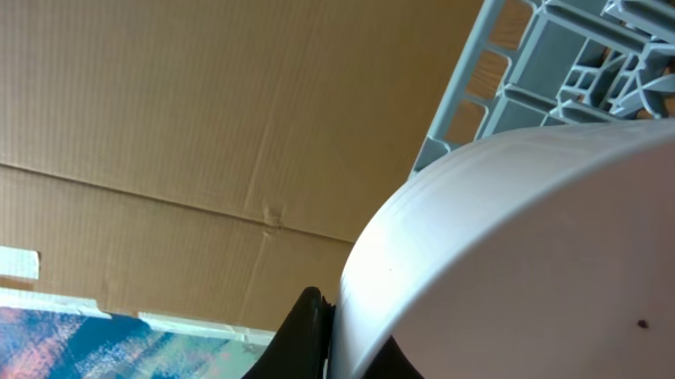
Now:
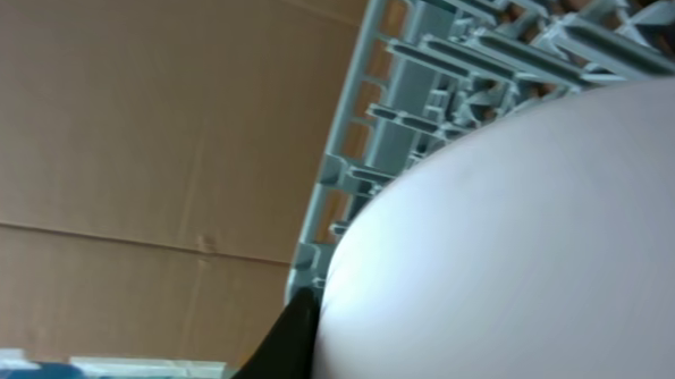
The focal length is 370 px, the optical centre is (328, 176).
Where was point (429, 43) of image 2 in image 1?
[625, 3]
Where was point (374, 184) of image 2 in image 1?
hidden
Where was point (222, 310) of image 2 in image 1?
[284, 283]
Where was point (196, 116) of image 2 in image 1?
[271, 79]
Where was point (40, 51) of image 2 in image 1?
[113, 2]
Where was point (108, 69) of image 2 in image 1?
[181, 24]
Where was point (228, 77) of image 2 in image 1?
[308, 37]
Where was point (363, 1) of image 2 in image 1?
out of view
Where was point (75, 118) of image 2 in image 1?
[147, 76]
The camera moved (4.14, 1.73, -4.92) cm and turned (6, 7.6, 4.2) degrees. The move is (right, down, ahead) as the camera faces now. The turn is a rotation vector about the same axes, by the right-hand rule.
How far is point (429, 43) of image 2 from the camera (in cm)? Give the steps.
Same point in image 1: (625, 3)
Lens distortion: small
Without the rotation = (625, 3) rotated by (-6, -7.6, -4.2) degrees = (532, 44)
Shift in x = 532 − 429 = 103 px
Pixels from centre = 532 − 328 = 204 px
Depth = (focal length × move right − pixels from centre × move ahead) ÷ shift = (370 × 4.14 − 204 × (-4.92)) ÷ 103 = (1531.8 − (-1003.68)) ÷ 103 = 2535.48 ÷ 103 = 24.6 cm
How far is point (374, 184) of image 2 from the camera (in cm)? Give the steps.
Same point in image 1: hidden, so can't triangulate
Estimated depth ≈ 37.3 cm
